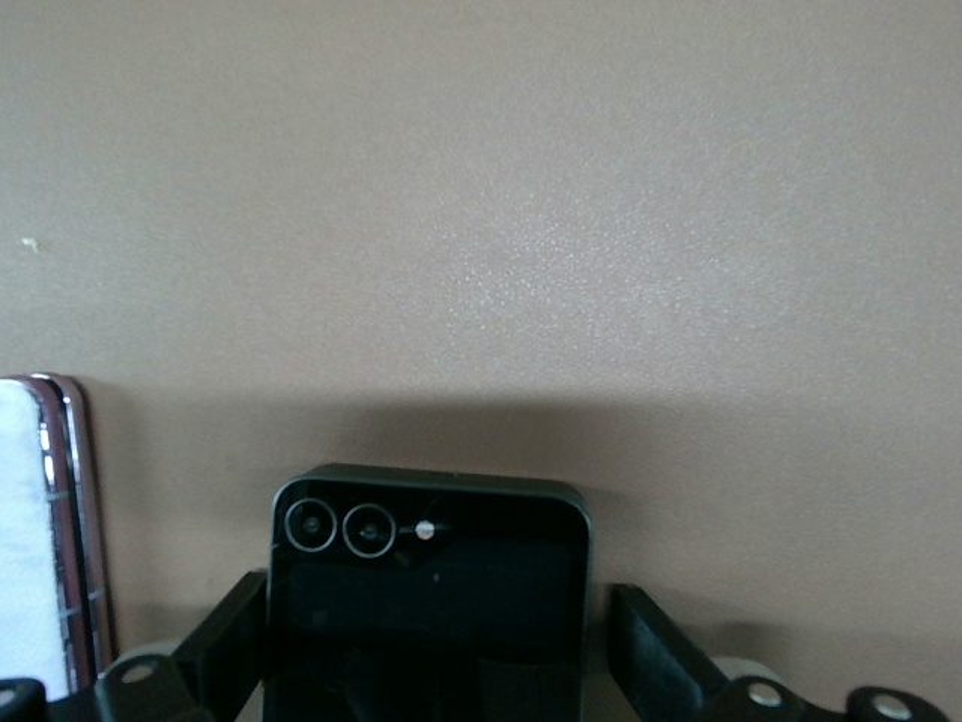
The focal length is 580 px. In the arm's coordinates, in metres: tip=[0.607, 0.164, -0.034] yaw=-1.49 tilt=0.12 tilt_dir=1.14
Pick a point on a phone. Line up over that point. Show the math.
Phone: at (429, 590)
Going straight down, the gripper lands at: (449, 587)
Offset right in the picture ≈ 0.002 m
Offset up in the picture ≈ 0.015 m
Picture right, in the arm's axes = (cos(yaw), sin(yaw)) = (cos(-1.49), sin(-1.49)) = (0.081, -0.997)
Picture up, in the arm's axes = (-sin(yaw), cos(yaw)) = (0.997, 0.081)
Move = offset right × picture right + offset up × picture up = 0.002 × (0.081, -0.997) + 0.015 × (0.997, 0.081) = (0.015, -0.001) m
Target = tip + move = (0.607, 0.164) + (0.015, -0.001) = (0.622, 0.163) m
Length of the move = √(0.015² + (-0.001)²) = 0.015 m
Lined up already (within 0.02 m)? 0.015 < 0.02, so yes
